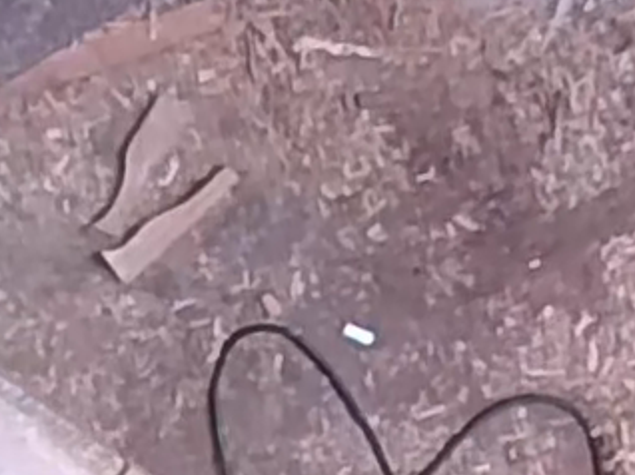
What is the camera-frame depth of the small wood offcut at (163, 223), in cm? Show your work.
Edges: (110, 271), (238, 180)
Physical span parallel to the image plane ≈ 13.0 cm
Span in the image = √((238 - 110)² + (271 - 180)²) = 157 px
Focal length ≈ 1310 px
Depth = focal length × physical span / span in the image = 1310 × 13.0 / 157 = 108.5 cm
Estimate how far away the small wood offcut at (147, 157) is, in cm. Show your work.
Edges: (176, 96), (103, 236)
Physical span parallel to the image plane ≈ 12.9 cm
Span in the image = √((176 - 103)² + (236 - 96)²) = 158 px
Depth = focal length × physical span / span in the image = 1310 × 12.9 / 158 = 107.0 cm
